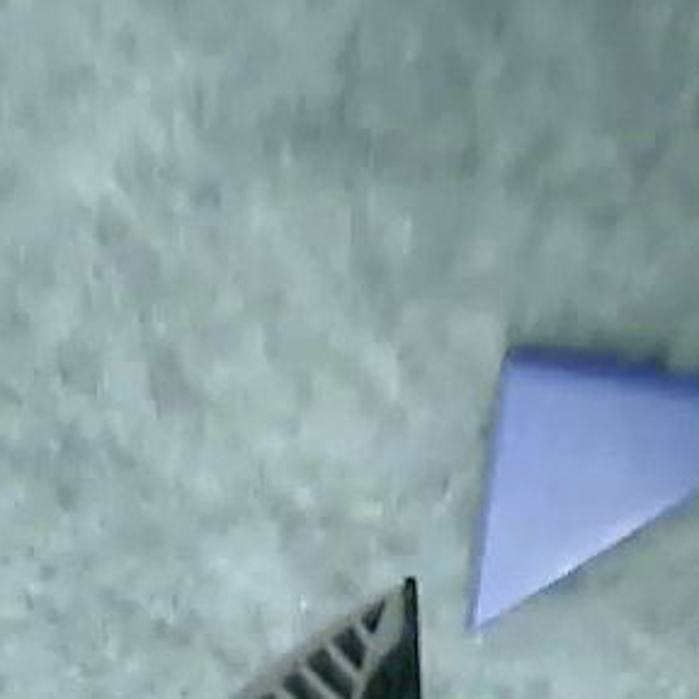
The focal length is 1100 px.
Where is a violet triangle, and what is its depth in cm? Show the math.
Pixel: (617, 455)
Opposite edges: (535, 344), (646, 524)
Apparent size = √((646 − 535)² + (524 − 344)²) = 211 px
Real size ≈ 3.2 cm
Distance from the camera = focal length × real size / apparent size = 1100 × 3.2 / 211 = 16.7 cm
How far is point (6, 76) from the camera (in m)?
0.154
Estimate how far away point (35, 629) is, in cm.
18.2
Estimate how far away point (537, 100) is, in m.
0.153
